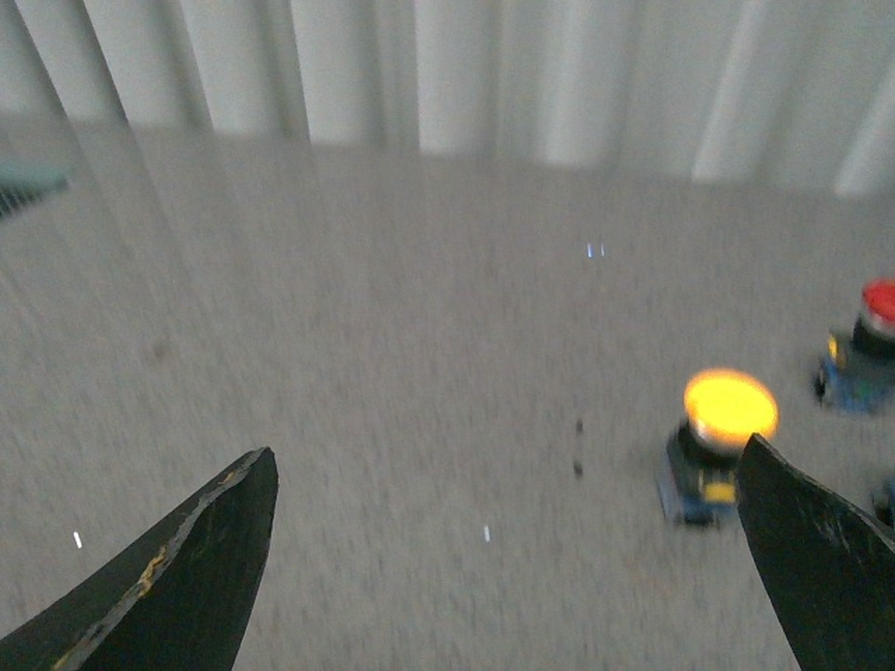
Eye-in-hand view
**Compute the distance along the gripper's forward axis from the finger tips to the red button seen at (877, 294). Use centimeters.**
19.8 cm.

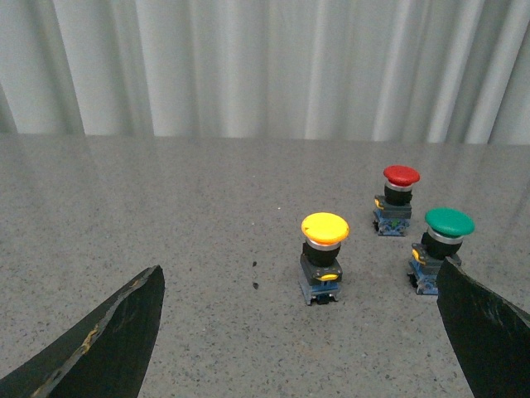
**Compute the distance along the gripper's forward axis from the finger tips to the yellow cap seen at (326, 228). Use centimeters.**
14.5 cm.

